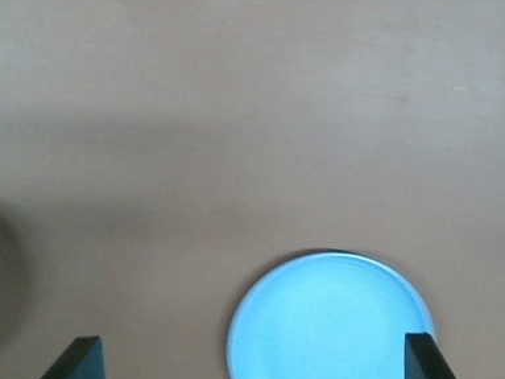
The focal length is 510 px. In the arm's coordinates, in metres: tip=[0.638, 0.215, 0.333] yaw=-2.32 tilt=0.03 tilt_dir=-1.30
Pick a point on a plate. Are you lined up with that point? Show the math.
Plate: pixel (315, 346)
Where the gripper would land: (268, 187)
Error right in the picture ≈ 0.044 m
Error up in the picture ≈ -0.159 m
Picture right, in the arm's axes = (cos(yaw), sin(yaw)) = (cos(-2.32), sin(-2.32)) = (-0.681, -0.732)
Picture up, in the arm's axes = (-sin(yaw), cos(yaw)) = (0.732, -0.681)
Move = error right · picture right + error up · picture up = 0.044 · (-0.681, -0.732) + (-0.159) · (0.732, -0.681) = (-0.146, 0.076) m
Target = tip + move = (0.638, 0.215) + (-0.146, 0.076) = (0.492, 0.291) m
Distance to move = √((-0.146)² + 0.076²) = 0.165 m
Lined up (within 0.02 m)? 0.165 ≥ 0.02, so no
